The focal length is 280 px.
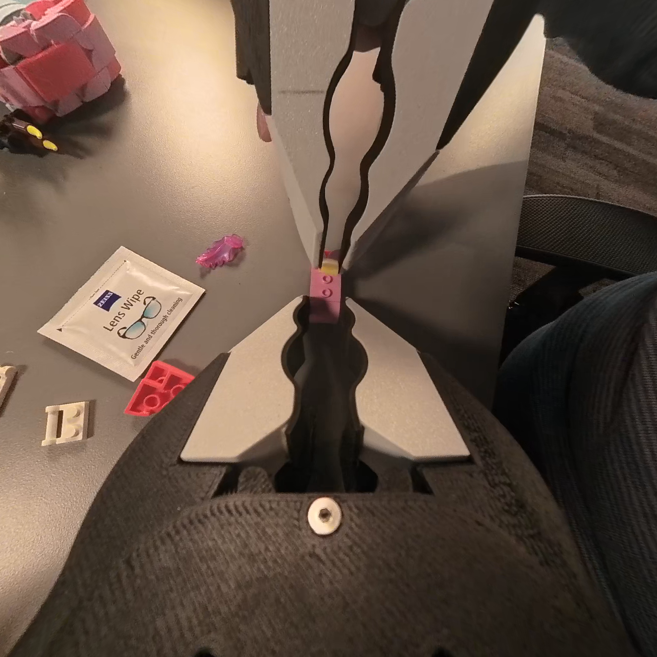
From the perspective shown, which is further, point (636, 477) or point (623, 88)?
point (623, 88)

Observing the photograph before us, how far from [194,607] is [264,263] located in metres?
0.14

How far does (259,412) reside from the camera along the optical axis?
0.243 feet

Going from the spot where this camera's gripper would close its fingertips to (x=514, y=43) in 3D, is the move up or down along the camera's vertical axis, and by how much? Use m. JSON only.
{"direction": "up", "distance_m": 0.071}

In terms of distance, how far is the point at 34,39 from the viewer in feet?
0.45

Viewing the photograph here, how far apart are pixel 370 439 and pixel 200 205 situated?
0.16m

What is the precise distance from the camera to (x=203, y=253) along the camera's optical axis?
15.4 centimetres

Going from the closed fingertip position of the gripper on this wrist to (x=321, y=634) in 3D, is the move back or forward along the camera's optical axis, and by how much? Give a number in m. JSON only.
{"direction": "back", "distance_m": 0.114}

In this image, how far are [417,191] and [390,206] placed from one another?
96 millimetres

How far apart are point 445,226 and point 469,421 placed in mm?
155

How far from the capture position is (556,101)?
4.563ft

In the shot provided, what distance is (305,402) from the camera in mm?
139

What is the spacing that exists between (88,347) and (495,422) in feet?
0.55

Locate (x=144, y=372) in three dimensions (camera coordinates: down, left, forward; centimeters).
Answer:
(2.1, 8.8, 13.1)

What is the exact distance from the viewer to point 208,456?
0.209 feet

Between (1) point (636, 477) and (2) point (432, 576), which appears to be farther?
(1) point (636, 477)

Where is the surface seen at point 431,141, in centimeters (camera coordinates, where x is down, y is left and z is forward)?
(-6.7, -3.7, 9.9)

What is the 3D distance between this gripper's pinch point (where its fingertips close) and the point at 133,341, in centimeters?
9.9

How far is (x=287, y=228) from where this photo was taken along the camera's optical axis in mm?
168

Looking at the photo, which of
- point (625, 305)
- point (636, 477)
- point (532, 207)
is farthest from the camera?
point (532, 207)

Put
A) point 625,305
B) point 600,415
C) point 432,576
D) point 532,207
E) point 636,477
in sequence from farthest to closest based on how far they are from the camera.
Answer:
point 532,207 > point 625,305 > point 600,415 > point 636,477 > point 432,576

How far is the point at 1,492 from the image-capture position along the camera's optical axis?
0.11 metres

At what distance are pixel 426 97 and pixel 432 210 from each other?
0.348 ft

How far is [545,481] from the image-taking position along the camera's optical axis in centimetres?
17.3

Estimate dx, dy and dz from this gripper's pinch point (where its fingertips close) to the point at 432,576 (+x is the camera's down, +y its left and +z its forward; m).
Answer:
(0.054, -0.016, -0.109)

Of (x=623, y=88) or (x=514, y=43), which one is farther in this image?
(x=623, y=88)

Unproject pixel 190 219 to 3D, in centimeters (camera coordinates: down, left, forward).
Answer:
(-6.3, 8.0, 15.9)
